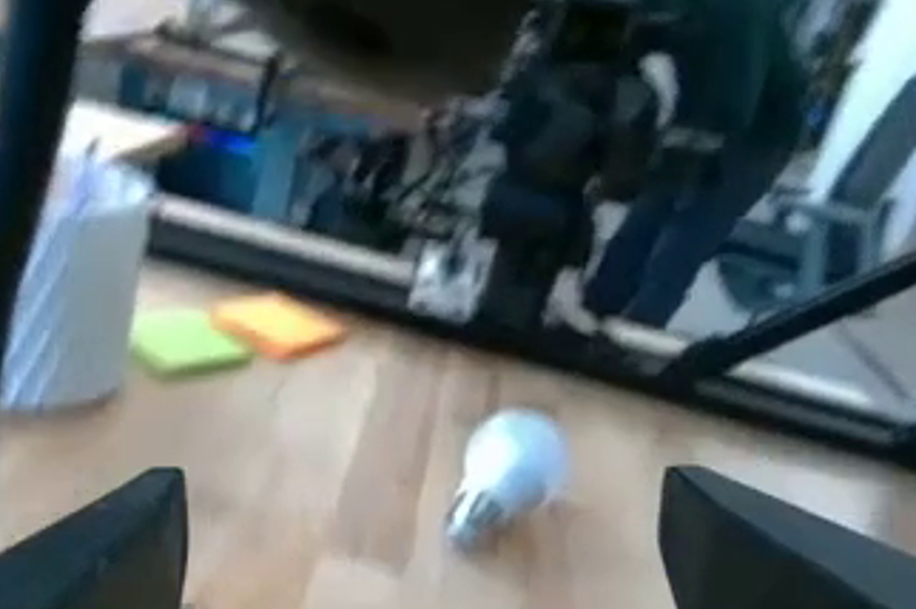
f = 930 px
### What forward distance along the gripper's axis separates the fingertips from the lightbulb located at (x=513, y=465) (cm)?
approx. 35.5 cm

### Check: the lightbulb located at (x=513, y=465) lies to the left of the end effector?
no

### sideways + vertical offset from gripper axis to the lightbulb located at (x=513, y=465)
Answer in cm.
right by 7.6 cm, then down by 17.5 cm

